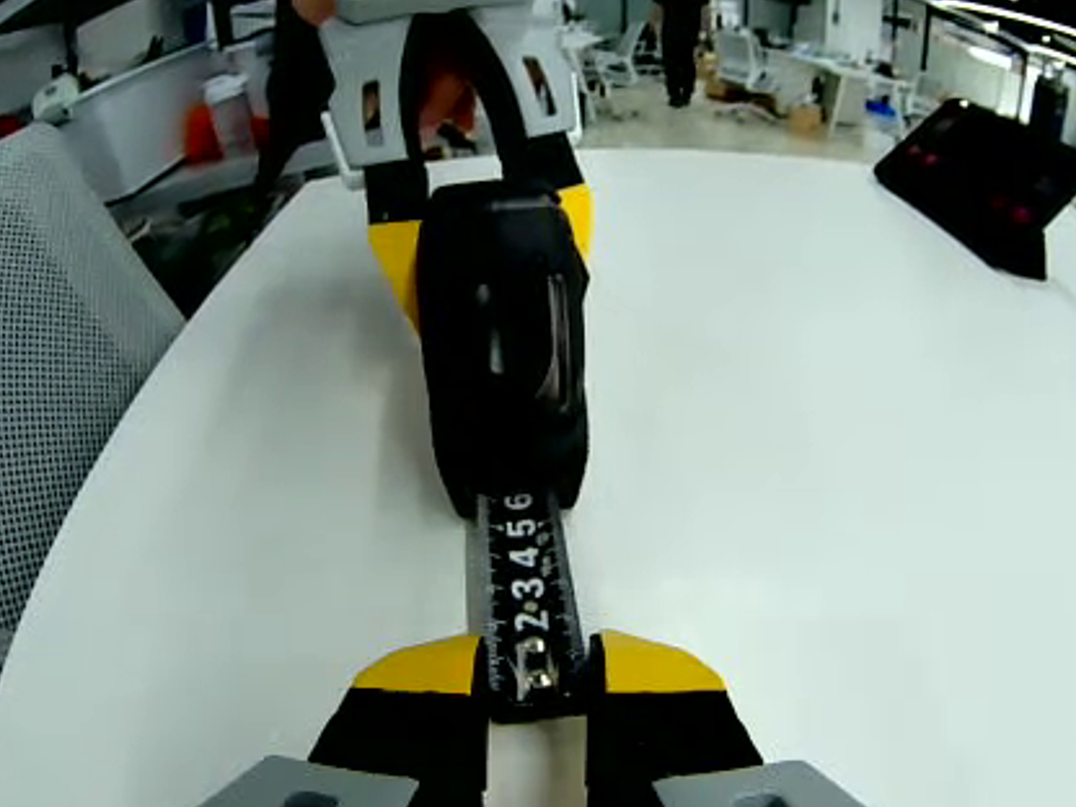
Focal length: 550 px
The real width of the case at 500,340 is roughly 0.04 meters.
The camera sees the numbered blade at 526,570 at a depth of 0.13 meters.
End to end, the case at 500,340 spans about 0.09 meters.
